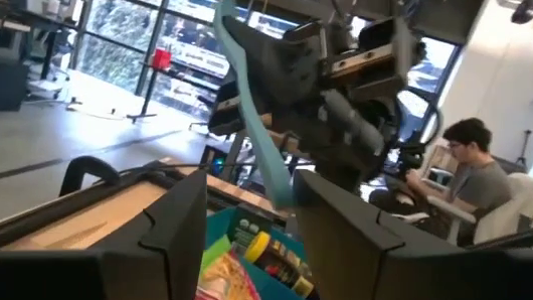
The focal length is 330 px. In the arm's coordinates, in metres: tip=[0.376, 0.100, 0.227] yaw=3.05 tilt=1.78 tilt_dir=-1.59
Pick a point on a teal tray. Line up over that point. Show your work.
Teal tray: pixel (278, 290)
Going straight down, the gripper lands at: (255, 184)
Error right in the picture: about 0.107 m
Error up in the picture: about 0.231 m (as if seen from straight overhead; perspective puts the point's pixel below the landing spot)
Picture right, in the arm's axes = (cos(yaw), sin(yaw)) = (cos(3.05), sin(3.05)) = (-0.996, 0.091)
Picture up, in the arm's axes = (-sin(yaw), cos(yaw)) = (-0.091, -0.996)
Move = error right * picture right + error up * picture up = 0.107 * (-0.996, 0.091) + 0.231 * (-0.091, -0.996) = (-0.128, -0.220) m
Goal = tip + move = (0.376, 0.100) + (-0.128, -0.220) = (0.248, -0.120) m
Distance to move = sqrt((-0.128)^2 + (-0.220)^2) = 0.255 m
Lined up before the move (within 0.02 m)? 0.255 >= 0.02, so no
